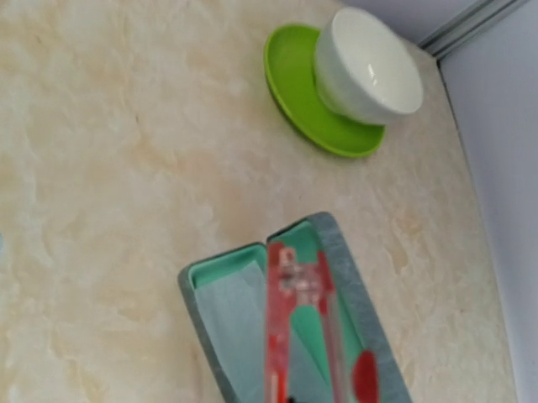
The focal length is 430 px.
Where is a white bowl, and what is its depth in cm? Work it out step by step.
Pixel: (354, 39)
Edge pixels: (331, 20), (391, 120)
Span in pixels = √((391 - 331)² + (120 - 20)²) = 117 px
True span ≈ 10.5 cm
Depth = focal length · true span / span in pixels = 430 · 10.5 / 117 = 38.6 cm
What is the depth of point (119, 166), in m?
0.27
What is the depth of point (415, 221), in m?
0.44
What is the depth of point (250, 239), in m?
0.31
